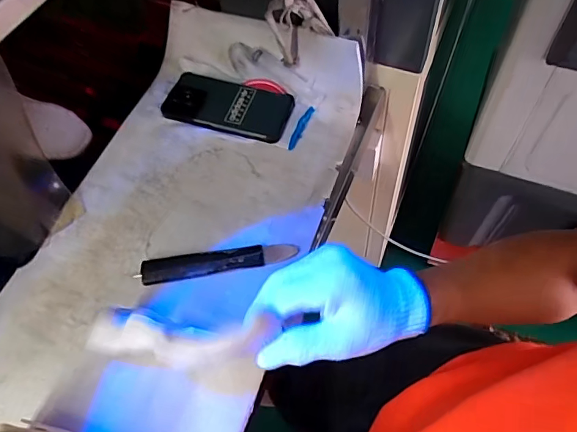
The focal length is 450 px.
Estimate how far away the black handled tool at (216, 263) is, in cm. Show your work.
Opposite edges: (135, 276), (298, 249)
True size across the view ≈ 18.5 cm
Apparent size = √((298 − 135)² + (276 − 249)²) = 165 px
Distance from the camera = focal length × true size ÷ apparent size = 450 × 18.5 ÷ 165 = 50.5 cm
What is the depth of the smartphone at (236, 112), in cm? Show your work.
Opposite edges: (168, 93), (288, 120)
True size across the view ≈ 16.5 cm
Apparent size = √((288 − 168)² + (120 − 93)²) = 123 px
Distance from the camera = focal length × true size ÷ apparent size = 450 × 16.5 ÷ 123 = 60.4 cm
